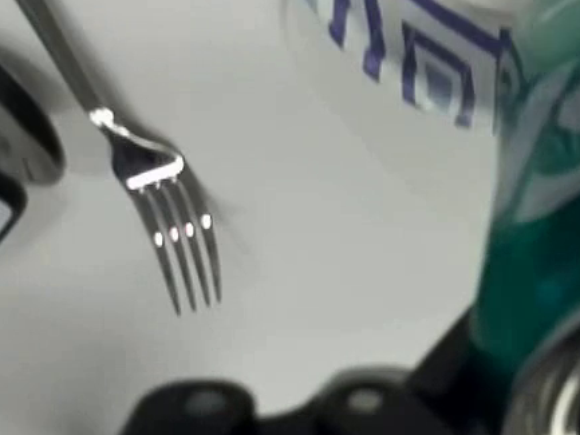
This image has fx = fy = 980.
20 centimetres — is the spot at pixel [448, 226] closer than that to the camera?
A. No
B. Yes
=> A
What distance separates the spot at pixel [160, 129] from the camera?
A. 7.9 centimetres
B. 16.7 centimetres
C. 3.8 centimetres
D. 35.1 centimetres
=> D
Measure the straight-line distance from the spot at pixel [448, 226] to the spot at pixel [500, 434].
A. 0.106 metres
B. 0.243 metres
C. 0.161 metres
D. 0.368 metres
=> B
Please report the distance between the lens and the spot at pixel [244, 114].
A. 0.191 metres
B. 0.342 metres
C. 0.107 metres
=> B
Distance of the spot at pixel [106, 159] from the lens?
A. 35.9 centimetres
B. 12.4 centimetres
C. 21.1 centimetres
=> A
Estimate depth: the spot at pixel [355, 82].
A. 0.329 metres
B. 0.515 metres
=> A
